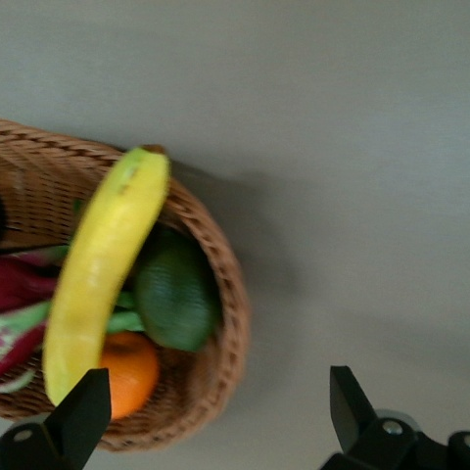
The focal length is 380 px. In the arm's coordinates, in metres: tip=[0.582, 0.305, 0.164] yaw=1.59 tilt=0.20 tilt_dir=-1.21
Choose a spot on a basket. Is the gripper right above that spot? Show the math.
Basket: at (39, 170)
Going straight down, the gripper lands at: (267, 272)
Gap right in the picture ≈ -0.196 m
Gap up in the picture ≈ 0.086 m
Picture right, in the arm's axes = (cos(yaw), sin(yaw)) = (cos(1.59), sin(1.59)) = (-0.019, 1.000)
Picture up, in the arm's axes = (-sin(yaw), cos(yaw)) = (-1.000, -0.019)
Move = gap right · picture right + gap up · picture up = -0.196 · (-0.019, 1.000) + 0.086 · (-1.000, -0.019) = (-0.082, -0.198) m
New position = tip + move = (0.582, 0.305) + (-0.082, -0.198) = (0.500, 0.107) m
Length of the move = √((-0.082)² + (-0.198)²) = 0.214 m
Lined up (within 0.02 m)? 0.214 ≥ 0.02, so no
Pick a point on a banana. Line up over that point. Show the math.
Banana: at (126, 203)
Going straight down, the gripper lands at: (267, 272)
Gap right in the picture ≈ -0.074 m
Gap up in the picture ≈ 0.067 m
Picture right, in the arm's axes = (cos(yaw), sin(yaw)) = (cos(1.59), sin(1.59)) = (-0.019, 1.000)
Picture up, in the arm's axes = (-sin(yaw), cos(yaw)) = (-1.000, -0.019)
Move = gap right · picture right + gap up · picture up = -0.074 · (-0.019, 1.000) + 0.067 · (-1.000, -0.019) = (-0.066, -0.075) m
New position = tip + move = (0.582, 0.305) + (-0.066, -0.075) = (0.516, 0.230) m
Length of the move = √((-0.066)² + (-0.075)²) = 0.100 m
Lined up already (within 0.02 m)? 0.100 ≥ 0.02, so no
